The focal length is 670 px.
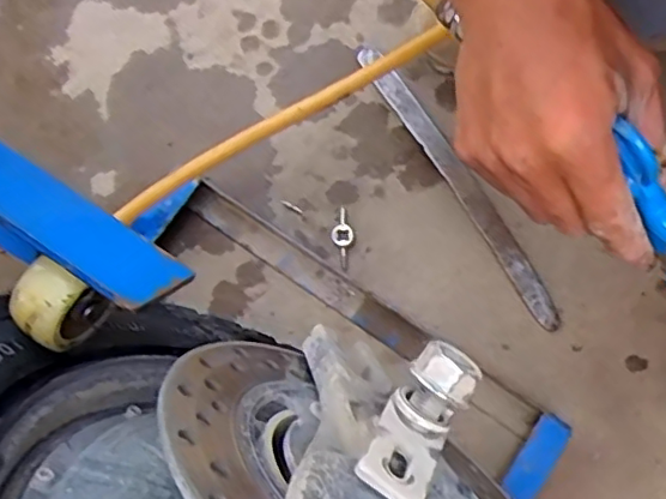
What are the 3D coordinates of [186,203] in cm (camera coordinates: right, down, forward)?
(-11.8, -3.7, 54.2)

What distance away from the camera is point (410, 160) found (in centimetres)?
55.8

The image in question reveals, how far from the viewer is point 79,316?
28.6cm

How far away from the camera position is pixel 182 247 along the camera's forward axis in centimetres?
55.3

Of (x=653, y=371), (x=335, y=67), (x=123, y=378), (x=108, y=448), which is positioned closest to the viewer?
(x=108, y=448)

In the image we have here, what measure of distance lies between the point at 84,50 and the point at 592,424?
51.9 cm

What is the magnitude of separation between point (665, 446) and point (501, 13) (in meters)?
0.371

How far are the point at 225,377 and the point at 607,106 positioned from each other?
196mm

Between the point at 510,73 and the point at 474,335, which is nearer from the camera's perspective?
the point at 510,73

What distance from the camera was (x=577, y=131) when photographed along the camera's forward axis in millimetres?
282

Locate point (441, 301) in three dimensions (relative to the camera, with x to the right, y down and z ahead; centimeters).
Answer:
(8.6, 4.1, 53.2)

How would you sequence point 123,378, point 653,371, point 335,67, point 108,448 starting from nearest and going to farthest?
point 108,448 → point 123,378 → point 653,371 → point 335,67

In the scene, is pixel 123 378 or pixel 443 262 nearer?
pixel 123 378

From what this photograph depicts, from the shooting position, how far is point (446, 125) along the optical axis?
57.5cm

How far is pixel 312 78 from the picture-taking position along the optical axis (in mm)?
572

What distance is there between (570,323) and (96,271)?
0.386 m

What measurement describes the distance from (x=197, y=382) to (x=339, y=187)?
321mm

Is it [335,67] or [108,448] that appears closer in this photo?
[108,448]

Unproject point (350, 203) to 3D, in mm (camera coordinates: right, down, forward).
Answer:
(14, -38, 553)

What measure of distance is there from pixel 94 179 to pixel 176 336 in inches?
10.14

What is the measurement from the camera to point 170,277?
0.919 ft

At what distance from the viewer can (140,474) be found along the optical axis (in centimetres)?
26.1

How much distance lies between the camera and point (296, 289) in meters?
0.542
